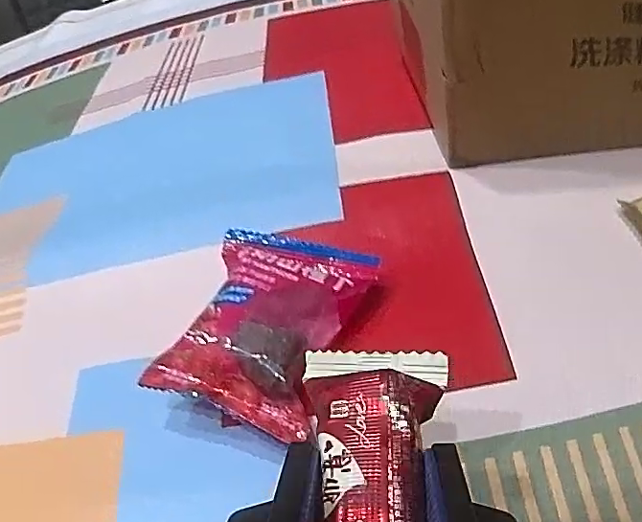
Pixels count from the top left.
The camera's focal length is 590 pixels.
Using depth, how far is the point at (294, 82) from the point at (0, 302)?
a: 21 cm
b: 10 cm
a

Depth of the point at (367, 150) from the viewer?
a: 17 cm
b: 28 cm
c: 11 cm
b

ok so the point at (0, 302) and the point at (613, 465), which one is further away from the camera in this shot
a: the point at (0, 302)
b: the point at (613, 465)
a

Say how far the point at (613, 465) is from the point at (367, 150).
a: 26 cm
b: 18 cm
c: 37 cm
b

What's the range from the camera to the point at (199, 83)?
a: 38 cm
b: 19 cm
a

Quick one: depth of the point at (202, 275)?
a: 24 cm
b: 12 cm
a

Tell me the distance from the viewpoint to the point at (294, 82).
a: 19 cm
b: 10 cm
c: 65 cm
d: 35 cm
d

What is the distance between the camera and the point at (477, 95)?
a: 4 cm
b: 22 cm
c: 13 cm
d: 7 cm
b

